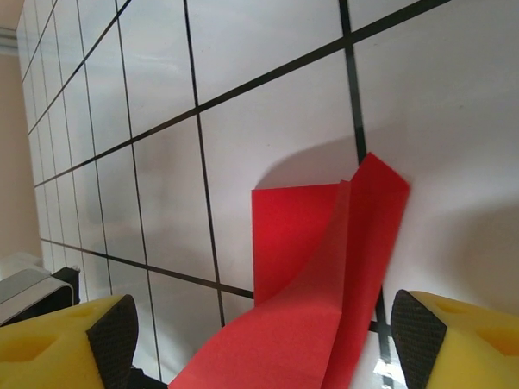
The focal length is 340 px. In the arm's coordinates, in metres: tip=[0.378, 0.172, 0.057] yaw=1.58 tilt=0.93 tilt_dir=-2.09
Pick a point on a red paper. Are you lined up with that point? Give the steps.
Red paper: pixel (296, 260)
Spot straight below the gripper: (336, 283)
Error right in the image ≈ -0.029 m
Error up in the image ≈ 0.000 m
Image right, in the arm's axes = (cos(yaw), sin(yaw)) = (cos(1.58), sin(1.58)) = (-0.009, 1.000)
Image up, in the arm's axes = (-sin(yaw), cos(yaw)) = (-1.000, -0.009)
Move = error right * image right + error up * image up = -0.029 * (-0.009, 1.000) + 0.000 * (-1.000, -0.009) = (0.000, -0.029) m
Goal = tip + move = (0.378, 0.172) + (0.000, -0.029) = (0.378, 0.143) m
Length of the move = sqrt(0.000^2 + (-0.029)^2) = 0.029 m
Lined up (within 0.02 m)? 0.029 >= 0.02, so no
